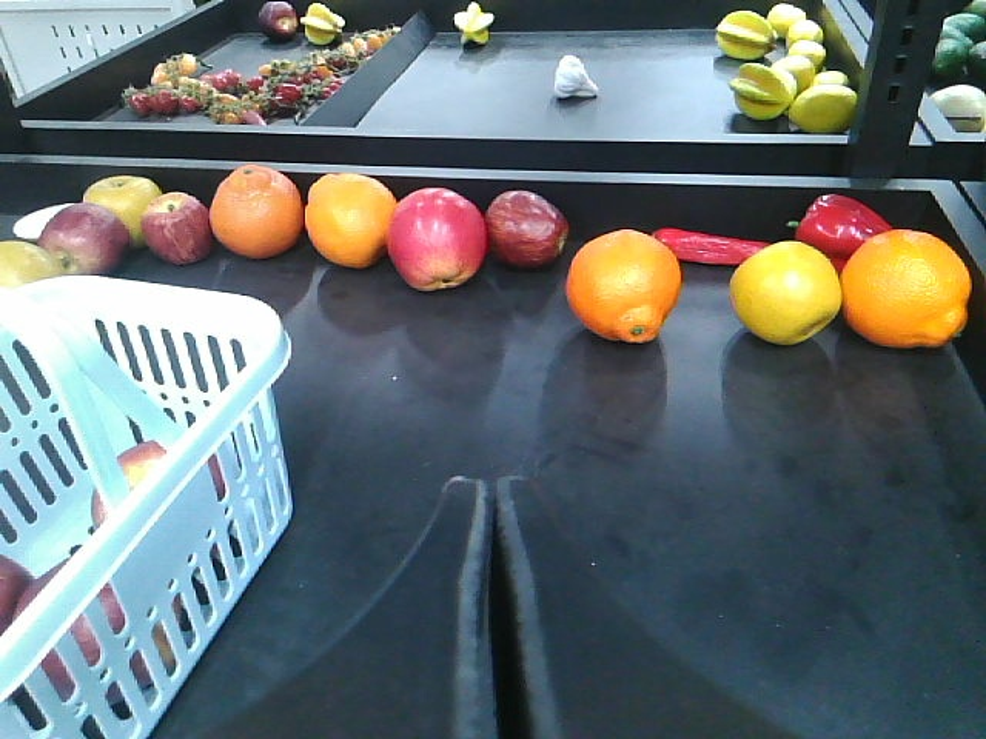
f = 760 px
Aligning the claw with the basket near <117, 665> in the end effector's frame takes 6.6 inches left and 7.4 inches down.
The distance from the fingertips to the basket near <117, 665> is 12.0 inches.
